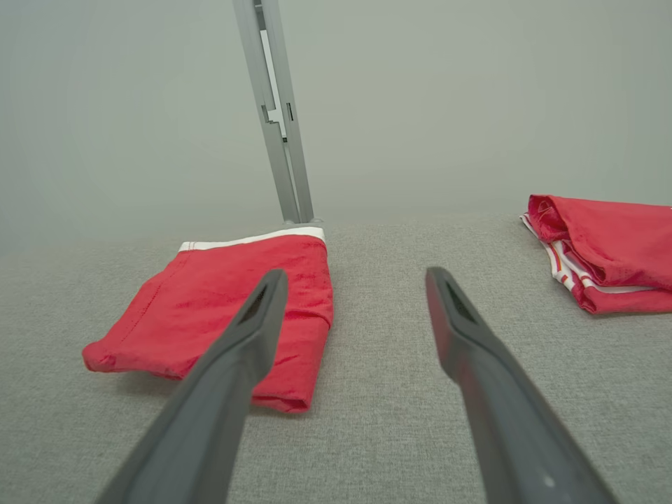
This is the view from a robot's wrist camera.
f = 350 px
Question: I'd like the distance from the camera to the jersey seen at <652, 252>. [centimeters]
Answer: Along the camera's viewing axis, the jersey seen at <652, 252> is 28.2cm out.

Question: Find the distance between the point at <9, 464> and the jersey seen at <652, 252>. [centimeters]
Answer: Measured point to point, the point at <9, 464> and the jersey seen at <652, 252> are 51.4cm apart.

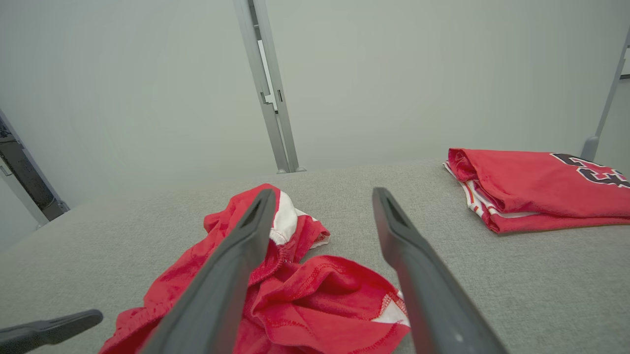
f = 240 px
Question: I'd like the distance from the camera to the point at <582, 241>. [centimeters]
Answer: Along the camera's viewing axis, the point at <582, 241> is 24.3cm out.

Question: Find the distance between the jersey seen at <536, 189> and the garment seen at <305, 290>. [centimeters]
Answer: Measured point to point, the jersey seen at <536, 189> and the garment seen at <305, 290> are 29.9cm apart.

